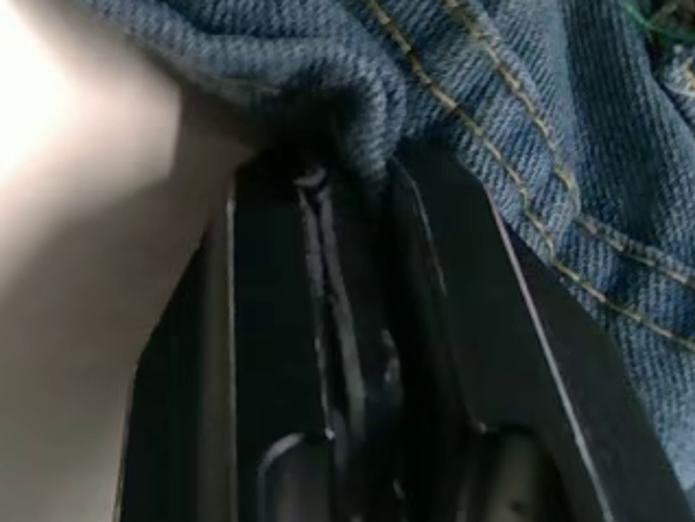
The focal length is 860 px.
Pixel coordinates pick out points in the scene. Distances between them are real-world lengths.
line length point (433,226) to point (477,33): 30 mm
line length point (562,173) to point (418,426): 46 mm
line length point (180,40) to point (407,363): 34 mm
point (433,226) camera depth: 71 mm
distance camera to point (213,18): 75 mm
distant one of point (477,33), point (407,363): Point (477,33)
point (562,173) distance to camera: 101 mm
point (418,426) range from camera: 66 mm
